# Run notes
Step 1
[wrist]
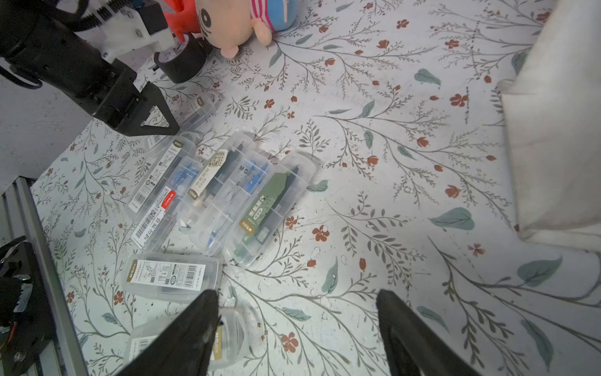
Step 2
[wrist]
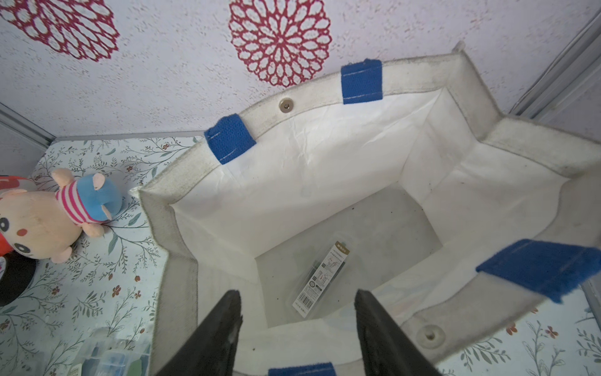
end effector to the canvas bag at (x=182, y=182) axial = 4.0 inches
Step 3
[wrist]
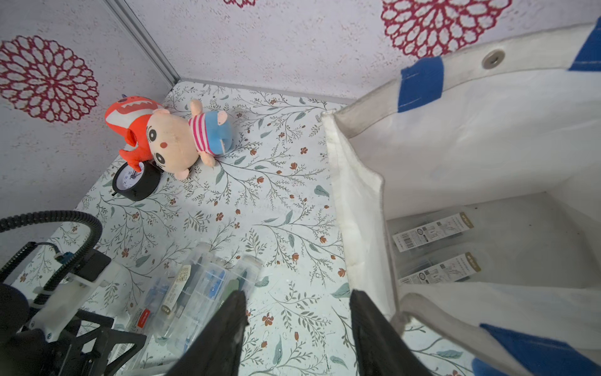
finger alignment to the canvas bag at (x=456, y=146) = right: 7.5 inches; up: 0.5 inches
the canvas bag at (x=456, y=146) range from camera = 10.0 inches
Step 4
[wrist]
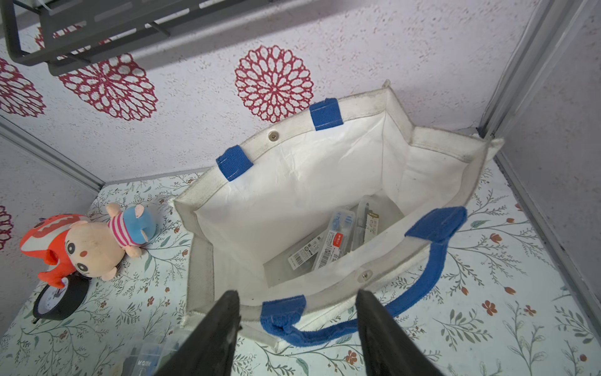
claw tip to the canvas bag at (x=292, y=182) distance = 10.5 inches
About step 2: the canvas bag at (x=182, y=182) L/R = left
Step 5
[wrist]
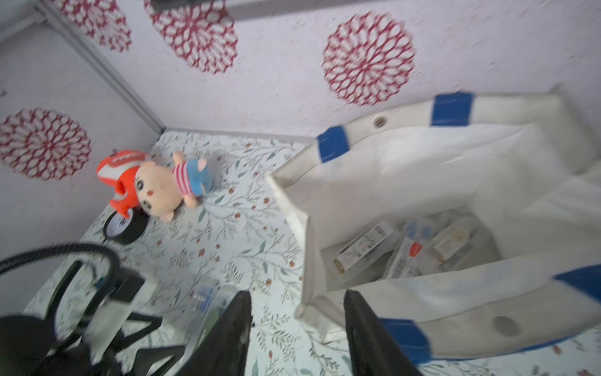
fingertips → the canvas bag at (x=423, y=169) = 11.3 inches
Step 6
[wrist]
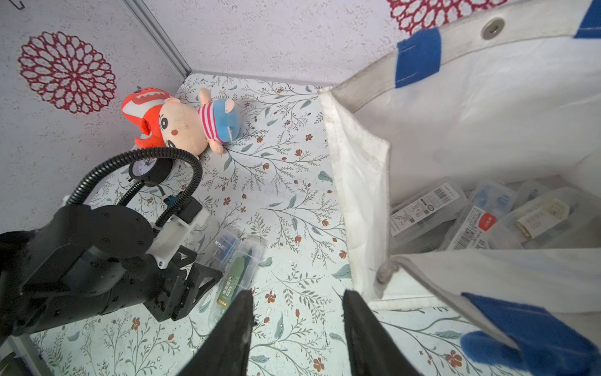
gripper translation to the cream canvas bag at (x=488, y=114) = right: 8.2 inches; up: 1.9 inches; forward: 7.1 inches
